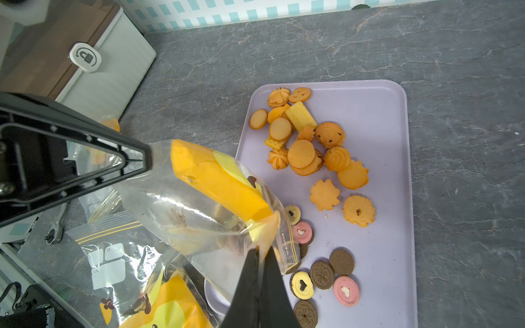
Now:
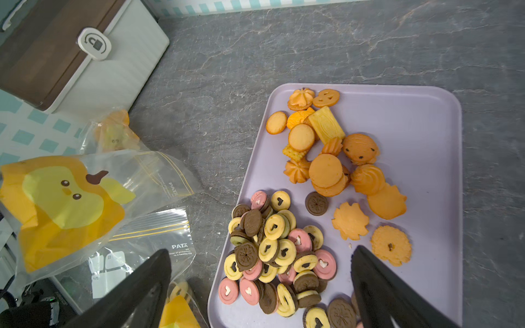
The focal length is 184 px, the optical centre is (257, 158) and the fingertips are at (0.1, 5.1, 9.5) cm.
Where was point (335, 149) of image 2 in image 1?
[308, 135]
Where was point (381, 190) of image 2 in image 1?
[348, 166]
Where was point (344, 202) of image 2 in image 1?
[319, 180]
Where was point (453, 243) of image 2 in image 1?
[406, 203]
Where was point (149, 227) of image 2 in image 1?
[146, 217]
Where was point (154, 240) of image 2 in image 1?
[151, 228]
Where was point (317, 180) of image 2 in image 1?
[294, 162]
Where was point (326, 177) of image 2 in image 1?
[301, 159]
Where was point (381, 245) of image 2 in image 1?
[350, 211]
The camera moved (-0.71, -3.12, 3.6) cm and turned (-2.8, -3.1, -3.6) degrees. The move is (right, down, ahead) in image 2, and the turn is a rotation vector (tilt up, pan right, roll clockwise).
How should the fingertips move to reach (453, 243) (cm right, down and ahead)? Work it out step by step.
Same point in image 1: (406, 203)
Lens distortion: small
Corrected for the turn = (406, 203) rotated by (2.8, 3.1, 3.6) degrees = (418, 205)
Shift in y = 205 − 243 = -38 px
Pixels from centre = 205 − 158 = 47 px
Depth = (focal length × move down − pixels from centre × move ahead) / shift = (184 × (-3.12) − 47 × 3.6) / (-38) = (-574.08 − 169.2) / (-38) = -743.28 / (-38) = 19.6 cm
Right of the camera ≈ 20.9 cm
Down from the camera ≈ 8.5 cm
From the fingertips = (right, down, depth) − fingertips = (20.9, 8.5, 19.6) − (0.1, 5.1, 9.5) = (20.8, 3.4, 10.1) cm
Between the fingers? no
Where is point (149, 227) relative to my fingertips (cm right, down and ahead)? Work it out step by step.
Same point in image 1: (146, 217)
Lens distortion: small
Corrected for the turn = (146, 217) rotated by (2.8, 3.1, 3.6) degrees = (157, 199)
Shift in y = 199 − 227 = -28 px
Pixels from centre = 199 − 158 = 41 px
Depth = (focal length × move down − pixels from centre × move ahead) / shift = (184 × (-3.12) − 41 × 3.6) / (-28) = (-574.08 − 147.6) / (-28) = -721.68 / (-28) = 25.8 cm
Right of the camera ≈ -15.2 cm
Down from the camera ≈ 9.1 cm
From the fingertips = (right, down, depth) − fingertips = (-15.2, 9.1, 25.8) − (0.1, 5.1, 9.5) = (-15.3, 4.0, 16.3) cm
Between the fingers? no
